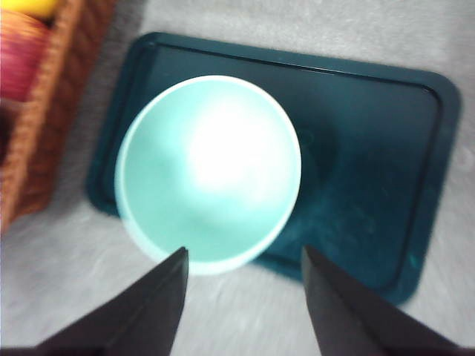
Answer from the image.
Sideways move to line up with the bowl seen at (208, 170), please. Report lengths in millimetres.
left: 28 mm
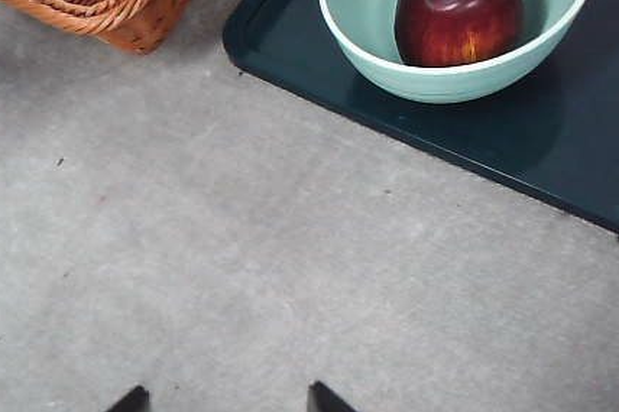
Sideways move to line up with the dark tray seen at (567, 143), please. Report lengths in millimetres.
right: 159 mm
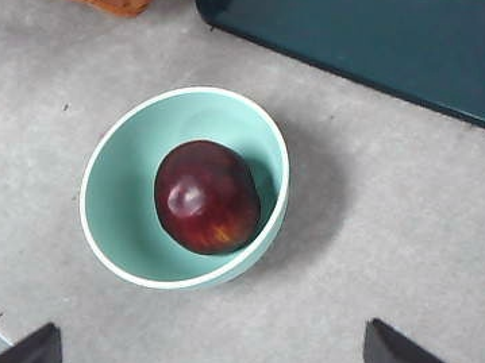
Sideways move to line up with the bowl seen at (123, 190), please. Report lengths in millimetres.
left: 55 mm
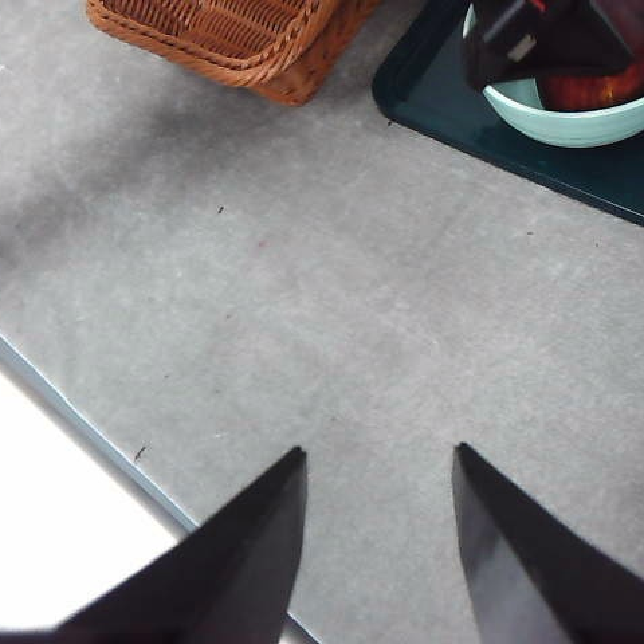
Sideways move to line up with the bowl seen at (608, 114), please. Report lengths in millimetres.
right: 101 mm
